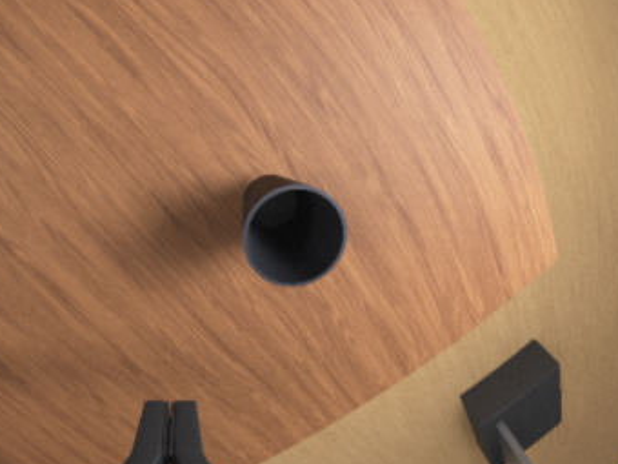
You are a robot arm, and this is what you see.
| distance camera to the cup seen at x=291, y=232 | 37.1 centimeters |
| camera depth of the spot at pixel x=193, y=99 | 33.5 centimeters |
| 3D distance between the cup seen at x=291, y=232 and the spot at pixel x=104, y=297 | 20.5 centimeters |
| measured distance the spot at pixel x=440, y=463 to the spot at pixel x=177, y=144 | 208.0 centimeters |
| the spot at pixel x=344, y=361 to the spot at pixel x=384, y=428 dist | 130.4 centimeters |
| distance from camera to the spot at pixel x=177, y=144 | 34.3 centimeters |
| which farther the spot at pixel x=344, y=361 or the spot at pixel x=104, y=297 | the spot at pixel x=344, y=361 |
